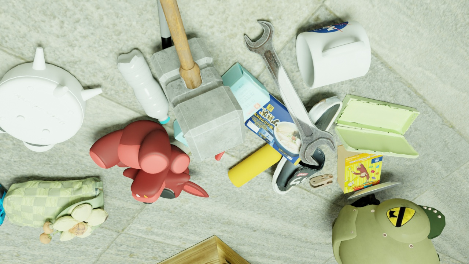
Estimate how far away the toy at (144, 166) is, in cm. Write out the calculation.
Edge pixels: (136, 120), (203, 197)
Physical size: about 18.8 cm
Size in the image = sqrt((203 - 136)^2 + (197 - 120)^2) = 102 px
Focal length: about 340 px
Depth = focal length * physical size / size in the image = 340 * 18.8 / 102 = 62.7 cm
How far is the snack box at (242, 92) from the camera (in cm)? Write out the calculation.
Edge pixels: (185, 145), (256, 78)
Physical size: about 17.6 cm
Size in the image = sqrt((256 - 185)^2 + (145 - 78)^2) = 98 px
Depth = focal length * physical size / size in the image = 340 * 17.6 / 98 = 61.1 cm
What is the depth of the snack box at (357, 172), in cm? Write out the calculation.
Edge pixels: (343, 146), (343, 192)
Physical size: about 10.8 cm
Size in the image = 192 - 146 = 46 px
Depth = focal length * physical size / size in the image = 340 * 10.8 / 46 = 79.8 cm
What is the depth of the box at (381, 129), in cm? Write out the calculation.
Edge pixels: (346, 95), (417, 156)
Physical size: about 19.3 cm
Size in the image = sqrt((417 - 346)^2 + (156 - 95)^2) = 94 px
Depth = focal length * physical size / size in the image = 340 * 19.3 / 94 = 69.8 cm
